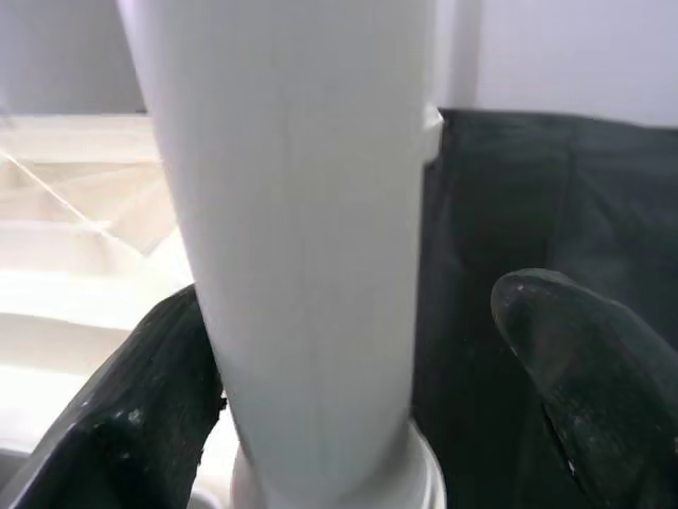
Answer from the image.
Operator: Check if the point at <586, 240> is closer to camera than the leg at <298, 234>.
Robot: no
Operator: Which has the lower depth value, the point at <300, 473> or the point at <593, 225>? Answer in a sentence.
Robot: Weighing the point at <300, 473> against the point at <593, 225> for camera distance, the nearer is the point at <300, 473>.
Operator: Please tell me the depth of the point at <334, 262> as seen from the camera. Answer in a sentence.
Robot: The point at <334, 262> sits 5.5 centimeters from the camera.
Operator: Checking: how far is the point at <284, 341> from the leg at <298, 234>? Answer in a sentence.
Robot: Between the point at <284, 341> and the leg at <298, 234>, the distance is 1.7 centimeters.
